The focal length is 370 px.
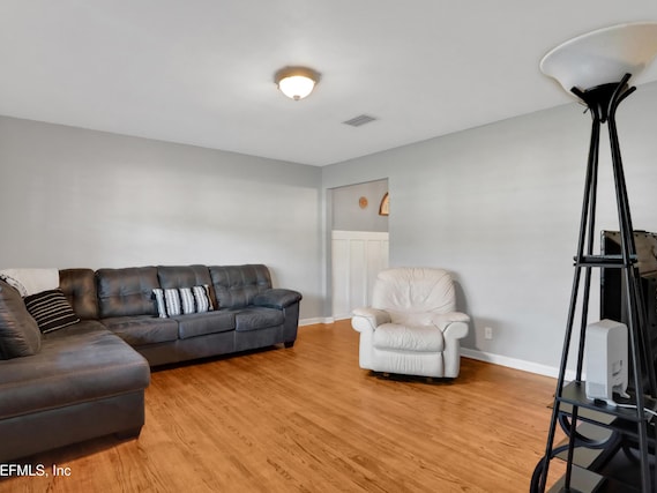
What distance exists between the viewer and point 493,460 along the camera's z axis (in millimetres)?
2046

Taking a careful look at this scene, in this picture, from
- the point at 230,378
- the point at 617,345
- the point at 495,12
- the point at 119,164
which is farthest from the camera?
the point at 119,164

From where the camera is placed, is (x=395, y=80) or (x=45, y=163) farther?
(x=45, y=163)

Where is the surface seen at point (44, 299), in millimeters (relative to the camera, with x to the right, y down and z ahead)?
(-2407, 450, 3050)

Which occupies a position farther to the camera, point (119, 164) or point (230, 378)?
point (119, 164)

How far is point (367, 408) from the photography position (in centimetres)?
268

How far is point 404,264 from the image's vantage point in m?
4.58

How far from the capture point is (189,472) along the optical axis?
74.1 inches

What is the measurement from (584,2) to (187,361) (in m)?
4.06

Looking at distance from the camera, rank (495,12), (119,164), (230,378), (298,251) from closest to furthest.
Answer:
(495,12) < (230,378) < (119,164) < (298,251)

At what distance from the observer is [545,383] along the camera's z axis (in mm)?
3194

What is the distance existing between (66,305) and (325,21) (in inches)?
122

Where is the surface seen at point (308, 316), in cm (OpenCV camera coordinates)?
(-30, 105, 554)

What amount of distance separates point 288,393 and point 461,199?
8.67 feet

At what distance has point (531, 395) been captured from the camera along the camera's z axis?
295 centimetres

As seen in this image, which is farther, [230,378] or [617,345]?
[230,378]

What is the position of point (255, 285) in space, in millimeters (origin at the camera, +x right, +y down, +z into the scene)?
(-918, 494, 4641)

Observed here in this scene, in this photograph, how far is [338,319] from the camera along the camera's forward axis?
5.89m

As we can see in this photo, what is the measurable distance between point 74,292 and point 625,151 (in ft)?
16.1

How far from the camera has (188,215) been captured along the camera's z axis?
4459 millimetres

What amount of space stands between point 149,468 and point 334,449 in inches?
39.1

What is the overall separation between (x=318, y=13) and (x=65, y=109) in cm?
263

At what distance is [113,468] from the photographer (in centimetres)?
190
